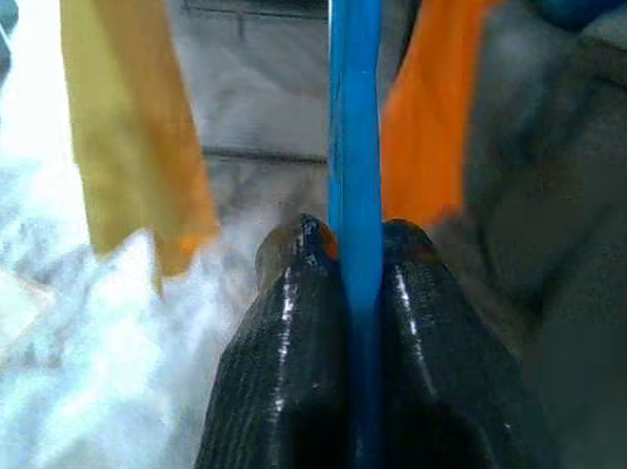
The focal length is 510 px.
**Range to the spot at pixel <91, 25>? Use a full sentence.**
In camera coordinates, the spot at pixel <91, 25> has a depth of 0.451 m.

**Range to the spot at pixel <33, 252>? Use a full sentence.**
In camera coordinates, the spot at pixel <33, 252> has a depth of 0.923 m.

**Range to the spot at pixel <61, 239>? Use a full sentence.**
In camera coordinates, the spot at pixel <61, 239> has a depth of 0.947 m.

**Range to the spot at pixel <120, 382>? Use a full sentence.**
In camera coordinates, the spot at pixel <120, 382> has a depth of 0.794 m.

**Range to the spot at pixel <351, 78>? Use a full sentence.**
In camera coordinates, the spot at pixel <351, 78> has a depth of 0.080 m.

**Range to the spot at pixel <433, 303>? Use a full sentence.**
In camera coordinates, the spot at pixel <433, 303> has a depth of 0.067 m.

